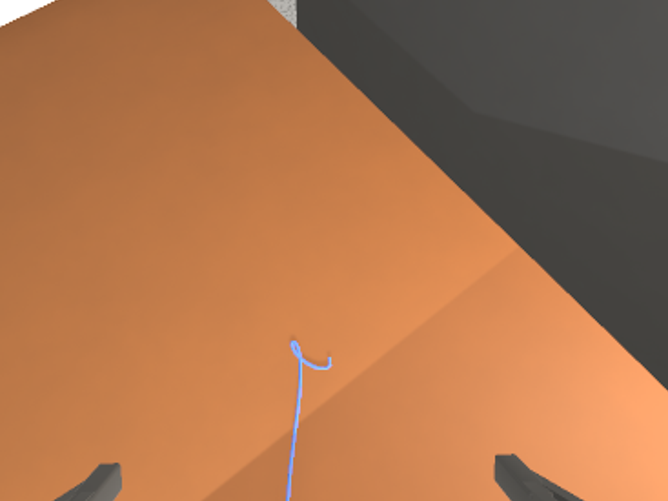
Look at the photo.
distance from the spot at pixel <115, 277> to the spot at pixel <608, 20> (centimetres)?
About 57.5 cm
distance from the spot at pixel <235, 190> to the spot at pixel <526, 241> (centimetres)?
About 52.4 cm
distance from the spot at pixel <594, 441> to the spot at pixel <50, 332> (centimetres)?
About 52.9 cm
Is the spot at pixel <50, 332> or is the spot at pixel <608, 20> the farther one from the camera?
The spot at pixel <608, 20>
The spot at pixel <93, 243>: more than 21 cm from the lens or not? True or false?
True
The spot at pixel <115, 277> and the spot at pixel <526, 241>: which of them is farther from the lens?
The spot at pixel <526, 241>
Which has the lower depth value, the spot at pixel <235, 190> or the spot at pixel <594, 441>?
The spot at pixel <594, 441>
